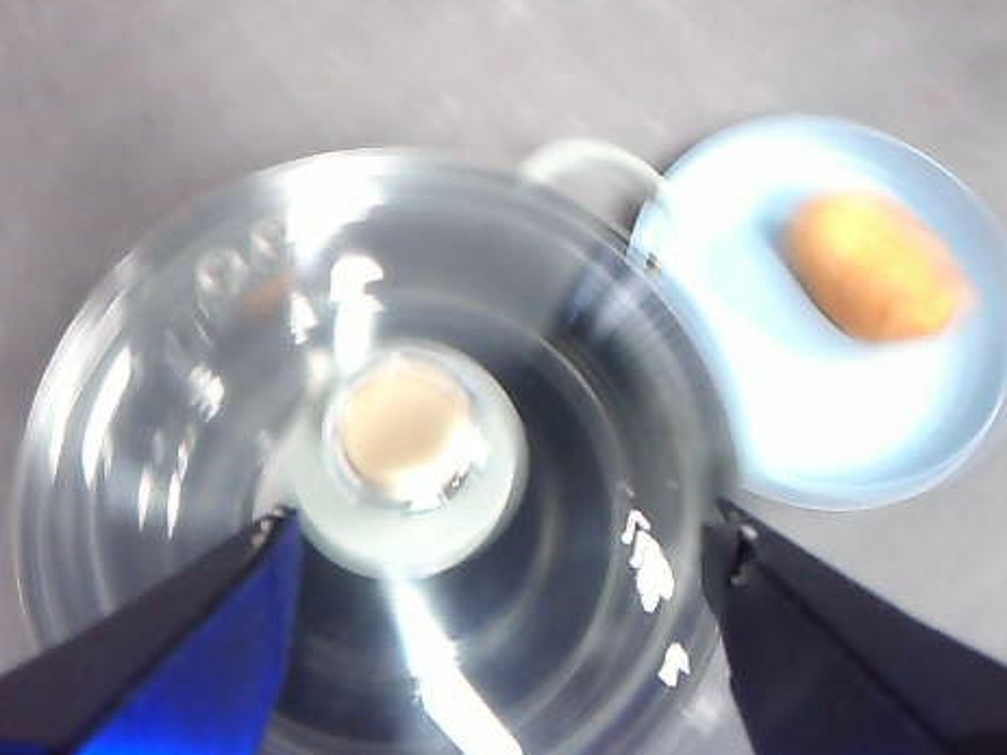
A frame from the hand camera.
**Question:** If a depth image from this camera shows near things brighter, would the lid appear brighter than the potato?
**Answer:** yes

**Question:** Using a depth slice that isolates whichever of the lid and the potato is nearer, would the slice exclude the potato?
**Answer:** yes

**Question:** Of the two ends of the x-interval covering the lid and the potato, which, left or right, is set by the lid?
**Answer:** left

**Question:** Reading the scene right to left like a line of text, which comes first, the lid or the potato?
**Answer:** the potato

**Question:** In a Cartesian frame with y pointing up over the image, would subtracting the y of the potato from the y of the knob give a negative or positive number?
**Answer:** negative

